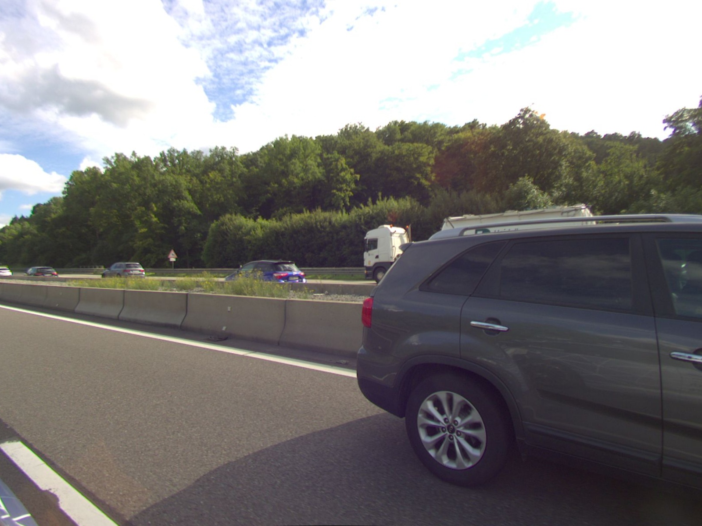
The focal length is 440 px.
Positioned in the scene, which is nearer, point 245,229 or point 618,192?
point 618,192

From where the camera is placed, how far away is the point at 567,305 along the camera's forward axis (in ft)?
10.3

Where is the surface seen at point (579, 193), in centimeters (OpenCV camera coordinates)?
(2123, -624, 4162)

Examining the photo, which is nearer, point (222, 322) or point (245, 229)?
point (222, 322)

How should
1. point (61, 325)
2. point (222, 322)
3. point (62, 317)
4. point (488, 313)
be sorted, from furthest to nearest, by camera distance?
1. point (62, 317)
2. point (61, 325)
3. point (222, 322)
4. point (488, 313)

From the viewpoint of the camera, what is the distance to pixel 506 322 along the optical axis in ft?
8.98

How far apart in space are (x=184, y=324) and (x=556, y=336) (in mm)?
9284

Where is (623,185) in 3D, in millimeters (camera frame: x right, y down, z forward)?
(25854, -7159, 42772)

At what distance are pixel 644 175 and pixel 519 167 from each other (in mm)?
10330

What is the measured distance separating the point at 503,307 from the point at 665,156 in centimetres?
5897

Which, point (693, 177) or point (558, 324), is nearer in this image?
point (558, 324)

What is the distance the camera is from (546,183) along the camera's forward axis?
148ft

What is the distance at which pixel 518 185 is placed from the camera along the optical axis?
4293cm

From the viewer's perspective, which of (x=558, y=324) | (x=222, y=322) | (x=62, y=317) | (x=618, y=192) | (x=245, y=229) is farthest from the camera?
(x=245, y=229)

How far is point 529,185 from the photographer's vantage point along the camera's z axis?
121 feet

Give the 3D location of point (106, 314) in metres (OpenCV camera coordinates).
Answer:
(-7.41, 1.53, 12.99)

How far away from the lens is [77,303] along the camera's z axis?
14.8 m

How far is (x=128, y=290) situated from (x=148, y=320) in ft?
9.69

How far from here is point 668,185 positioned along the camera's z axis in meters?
47.9

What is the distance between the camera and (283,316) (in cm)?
829

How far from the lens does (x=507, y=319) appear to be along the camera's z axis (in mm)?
2720

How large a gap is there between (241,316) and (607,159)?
44714 mm

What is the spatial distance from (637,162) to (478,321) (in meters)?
46.0
